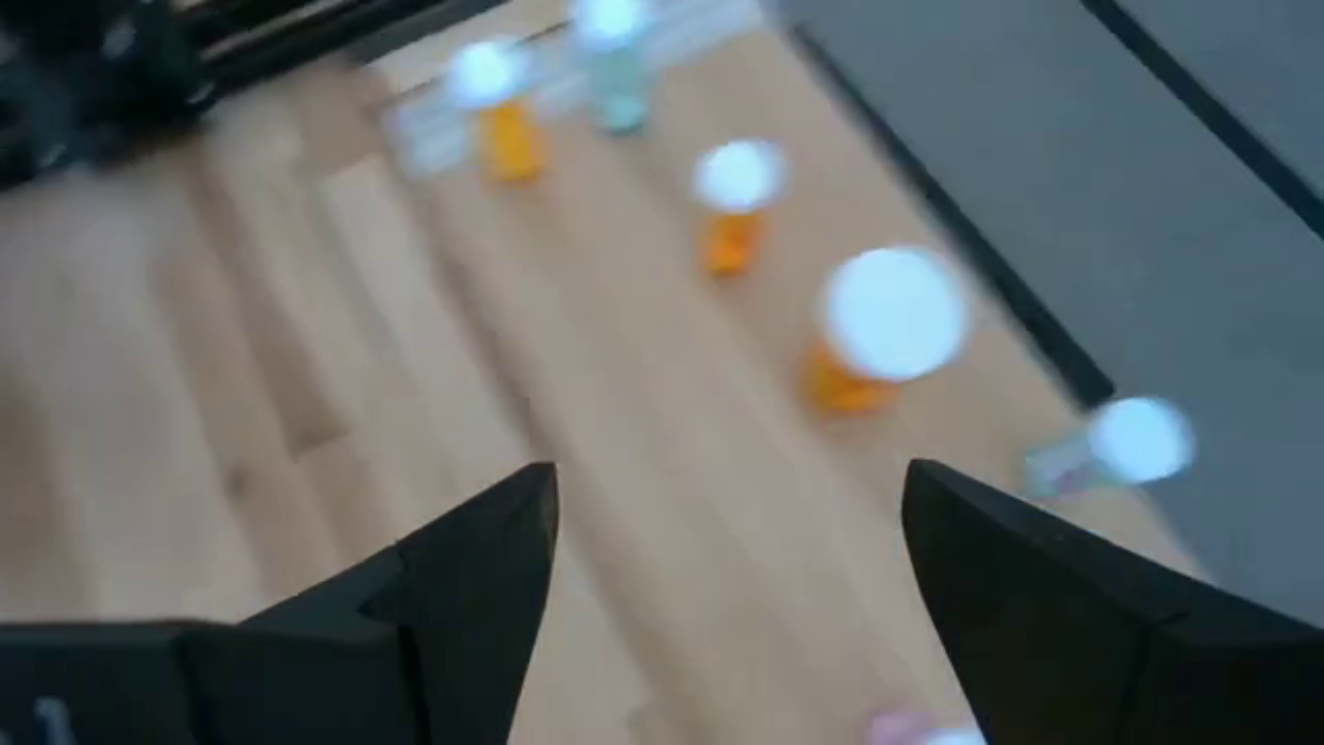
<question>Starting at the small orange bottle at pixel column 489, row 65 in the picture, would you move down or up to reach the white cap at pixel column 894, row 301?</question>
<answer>Down</answer>
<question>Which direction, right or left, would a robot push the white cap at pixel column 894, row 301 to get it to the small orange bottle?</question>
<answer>Left</answer>
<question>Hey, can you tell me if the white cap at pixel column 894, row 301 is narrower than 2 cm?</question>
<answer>No</answer>
